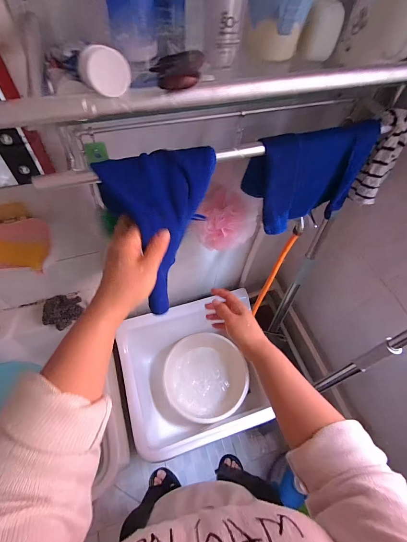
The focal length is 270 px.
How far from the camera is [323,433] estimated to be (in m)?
0.343

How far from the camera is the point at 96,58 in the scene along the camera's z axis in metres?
0.199

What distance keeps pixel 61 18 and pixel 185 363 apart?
1041 millimetres

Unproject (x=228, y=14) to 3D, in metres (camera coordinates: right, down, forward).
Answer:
(0.027, -0.275, 0.287)

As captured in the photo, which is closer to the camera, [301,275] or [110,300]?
[110,300]

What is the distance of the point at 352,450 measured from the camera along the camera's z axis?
321 mm

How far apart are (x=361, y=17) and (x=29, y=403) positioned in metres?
0.553

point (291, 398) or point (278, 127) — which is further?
point (278, 127)

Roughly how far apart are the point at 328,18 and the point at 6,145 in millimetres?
460

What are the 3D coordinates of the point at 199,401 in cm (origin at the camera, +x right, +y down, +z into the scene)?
(-1.4, 50.3, 103.2)

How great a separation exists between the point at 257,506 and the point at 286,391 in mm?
150

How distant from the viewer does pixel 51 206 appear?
1.680 ft

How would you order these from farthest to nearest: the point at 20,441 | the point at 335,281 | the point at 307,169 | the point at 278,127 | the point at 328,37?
the point at 335,281 > the point at 278,127 > the point at 307,169 > the point at 328,37 > the point at 20,441

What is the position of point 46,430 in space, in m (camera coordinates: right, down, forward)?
(-0.141, 0.143, 0.239)

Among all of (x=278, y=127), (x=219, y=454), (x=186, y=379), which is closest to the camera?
(x=278, y=127)

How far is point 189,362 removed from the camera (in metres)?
1.105

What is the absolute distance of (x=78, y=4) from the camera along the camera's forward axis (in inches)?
11.89

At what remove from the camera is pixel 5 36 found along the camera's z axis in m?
0.308

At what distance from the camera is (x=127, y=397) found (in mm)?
850

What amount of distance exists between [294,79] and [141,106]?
6.14 inches

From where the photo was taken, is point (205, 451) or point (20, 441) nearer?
point (20, 441)

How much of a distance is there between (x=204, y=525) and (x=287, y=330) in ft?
2.975

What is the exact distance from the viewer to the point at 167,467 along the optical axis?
113.7 centimetres
